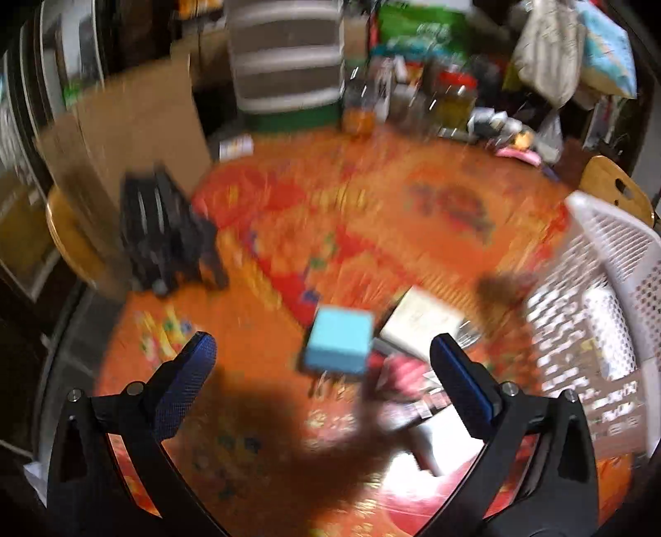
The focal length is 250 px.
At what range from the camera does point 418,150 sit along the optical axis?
0.422 meters

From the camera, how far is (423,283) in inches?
9.17

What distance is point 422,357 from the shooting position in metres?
0.159

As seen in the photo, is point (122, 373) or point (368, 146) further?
point (368, 146)

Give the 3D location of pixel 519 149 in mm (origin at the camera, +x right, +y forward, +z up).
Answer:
(465, 423, 263)

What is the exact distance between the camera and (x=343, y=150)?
41.4 cm

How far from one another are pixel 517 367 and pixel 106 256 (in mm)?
503

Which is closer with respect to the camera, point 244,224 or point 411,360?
point 411,360

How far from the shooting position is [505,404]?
55mm

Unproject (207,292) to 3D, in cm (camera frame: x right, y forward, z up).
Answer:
(-11.4, 23.0, -3.2)

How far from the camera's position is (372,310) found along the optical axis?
0.217 m

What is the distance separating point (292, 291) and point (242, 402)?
11.0 cm

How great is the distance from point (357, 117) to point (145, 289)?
0.439 meters

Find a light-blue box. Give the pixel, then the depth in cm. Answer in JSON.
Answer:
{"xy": [338, 346], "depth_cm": 16.2}

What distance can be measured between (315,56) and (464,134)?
0.359 metres

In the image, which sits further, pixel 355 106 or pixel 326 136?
pixel 326 136

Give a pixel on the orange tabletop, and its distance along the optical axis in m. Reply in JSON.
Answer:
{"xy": [372, 214], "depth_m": 0.300}

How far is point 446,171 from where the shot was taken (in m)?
0.376

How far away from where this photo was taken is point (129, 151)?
19.6 cm
